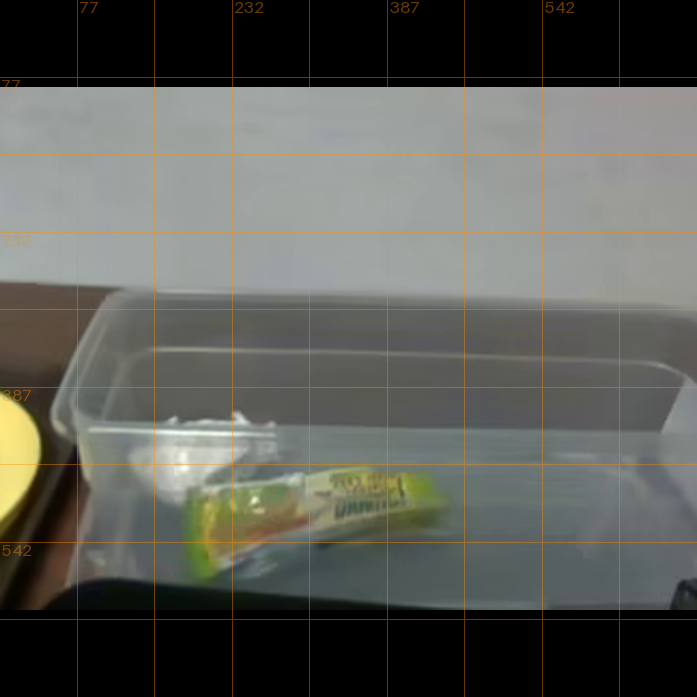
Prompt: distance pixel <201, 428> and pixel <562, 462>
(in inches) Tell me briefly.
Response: Looks like 6in.

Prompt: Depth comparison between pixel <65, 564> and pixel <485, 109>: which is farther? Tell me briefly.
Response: I'd go with pixel <485, 109>.

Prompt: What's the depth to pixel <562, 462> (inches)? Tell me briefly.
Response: 12in or so.

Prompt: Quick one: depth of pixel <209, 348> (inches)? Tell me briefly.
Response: Roughly 14in.

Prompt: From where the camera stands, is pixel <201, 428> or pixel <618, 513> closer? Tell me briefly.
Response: That would be pixel <201, 428>.

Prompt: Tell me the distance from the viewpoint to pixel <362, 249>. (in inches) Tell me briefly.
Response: I'd estimate 24in.

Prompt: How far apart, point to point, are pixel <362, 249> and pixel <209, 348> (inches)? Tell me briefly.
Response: Straight line: 11in.

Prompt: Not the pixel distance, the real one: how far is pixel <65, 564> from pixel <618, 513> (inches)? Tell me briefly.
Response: About 10in, straight-line.

